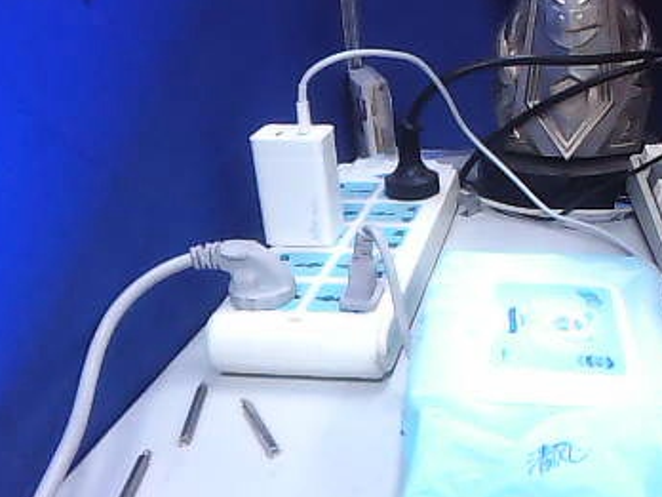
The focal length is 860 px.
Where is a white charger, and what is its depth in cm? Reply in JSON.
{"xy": [295, 185], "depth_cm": 51.6}
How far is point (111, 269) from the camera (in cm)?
43.2
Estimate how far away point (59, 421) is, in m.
0.400
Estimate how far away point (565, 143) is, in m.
0.659
